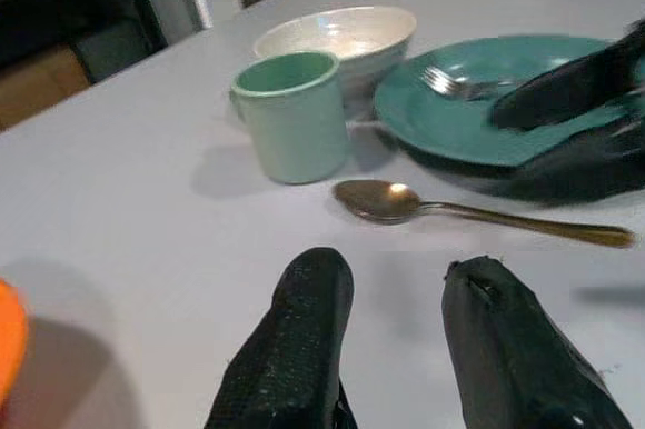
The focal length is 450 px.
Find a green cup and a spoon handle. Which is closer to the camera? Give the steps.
Green cup: pixel (285, 97), depth ≈ 30.6 cm
Spoon handle: pixel (608, 236), depth ≈ 27.1 cm
Compare the depths: 27.1 < 30.6
Closer to the camera: spoon handle
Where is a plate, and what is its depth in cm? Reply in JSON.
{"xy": [448, 128], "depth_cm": 38.1}
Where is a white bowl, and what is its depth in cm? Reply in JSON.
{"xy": [369, 36], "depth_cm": 48.5}
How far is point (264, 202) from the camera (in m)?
0.35
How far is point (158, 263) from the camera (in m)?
0.31
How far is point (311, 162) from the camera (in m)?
0.34
